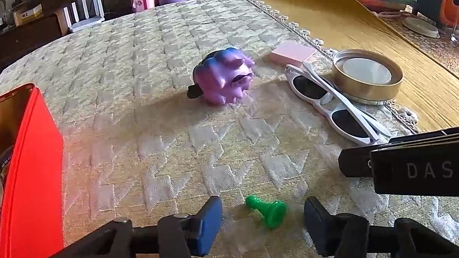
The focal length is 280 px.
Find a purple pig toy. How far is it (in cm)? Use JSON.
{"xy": [226, 80], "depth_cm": 21.9}
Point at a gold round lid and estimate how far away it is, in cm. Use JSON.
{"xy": [367, 76], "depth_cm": 25.5}
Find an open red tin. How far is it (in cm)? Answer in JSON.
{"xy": [28, 171], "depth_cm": 12.1}
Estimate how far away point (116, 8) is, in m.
1.504
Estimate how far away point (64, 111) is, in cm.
24.0
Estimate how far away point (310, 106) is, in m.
0.250
